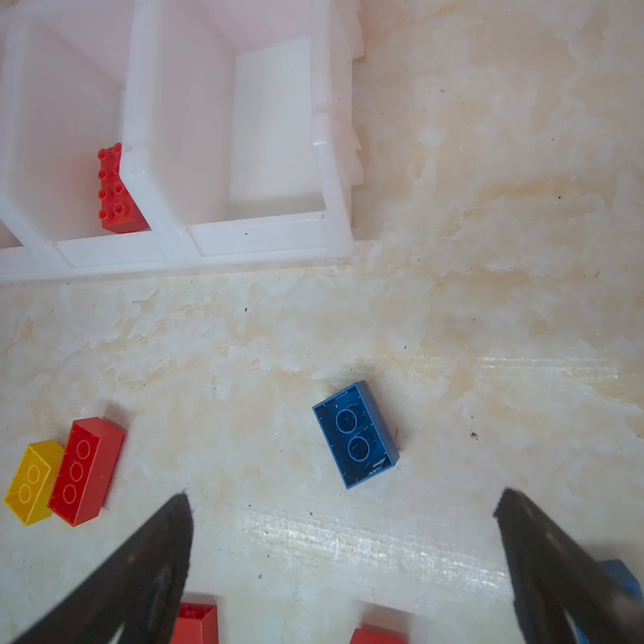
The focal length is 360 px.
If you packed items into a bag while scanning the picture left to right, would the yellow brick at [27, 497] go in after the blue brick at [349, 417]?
No.
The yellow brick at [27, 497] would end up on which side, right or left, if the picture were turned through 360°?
Left.
